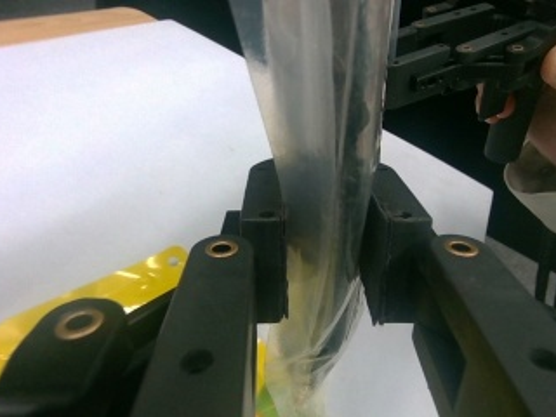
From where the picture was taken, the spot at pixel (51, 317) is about 62 mm away.
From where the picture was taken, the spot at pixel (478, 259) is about 71 mm away.
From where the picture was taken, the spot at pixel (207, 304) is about 62 mm away.
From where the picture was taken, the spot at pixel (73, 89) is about 364 mm away.
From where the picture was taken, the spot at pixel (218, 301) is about 63 mm away.
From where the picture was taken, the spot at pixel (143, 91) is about 395 mm away.
